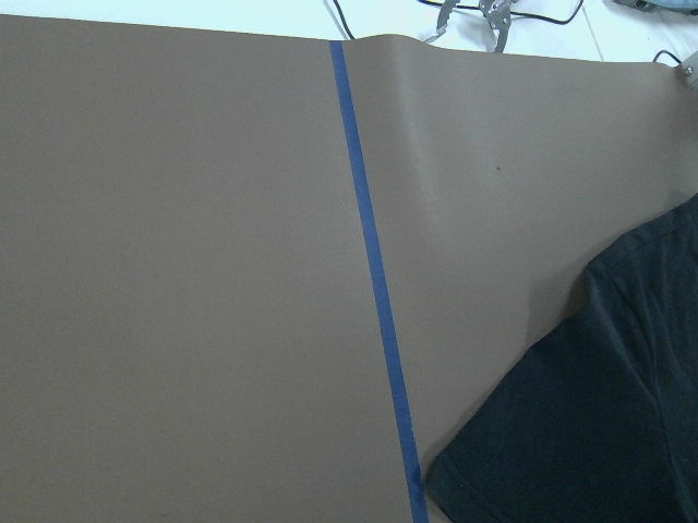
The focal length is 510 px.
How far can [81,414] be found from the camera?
272 millimetres

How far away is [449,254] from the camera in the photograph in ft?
1.219

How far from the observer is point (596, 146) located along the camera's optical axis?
0.451 m

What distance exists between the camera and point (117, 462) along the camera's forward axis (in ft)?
0.884

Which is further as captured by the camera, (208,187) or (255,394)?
(208,187)

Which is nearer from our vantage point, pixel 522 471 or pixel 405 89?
pixel 522 471

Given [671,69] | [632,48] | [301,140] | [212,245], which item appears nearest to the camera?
[212,245]

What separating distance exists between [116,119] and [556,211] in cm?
33.6

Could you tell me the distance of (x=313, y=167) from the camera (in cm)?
36.3

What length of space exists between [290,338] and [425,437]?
0.349 ft

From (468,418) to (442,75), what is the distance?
0.907 feet

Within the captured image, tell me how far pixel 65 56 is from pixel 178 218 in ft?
0.449

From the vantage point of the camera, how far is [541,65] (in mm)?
464

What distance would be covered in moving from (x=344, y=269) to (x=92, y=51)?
22.6 centimetres

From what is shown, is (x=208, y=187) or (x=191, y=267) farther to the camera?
(x=208, y=187)

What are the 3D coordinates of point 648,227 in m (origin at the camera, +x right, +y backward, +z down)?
(0.254, -0.431, -0.032)

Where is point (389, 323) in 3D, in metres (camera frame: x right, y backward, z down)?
(0.027, -0.340, 0.039)

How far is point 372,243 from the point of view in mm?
356

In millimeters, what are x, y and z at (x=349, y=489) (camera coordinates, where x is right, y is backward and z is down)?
(0, -298, 132)

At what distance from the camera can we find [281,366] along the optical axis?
1.018 ft

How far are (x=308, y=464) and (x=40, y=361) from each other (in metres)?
0.159

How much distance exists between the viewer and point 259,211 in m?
0.340

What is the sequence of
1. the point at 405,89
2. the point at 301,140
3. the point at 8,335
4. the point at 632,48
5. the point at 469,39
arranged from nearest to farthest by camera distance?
the point at 8,335
the point at 301,140
the point at 405,89
the point at 469,39
the point at 632,48
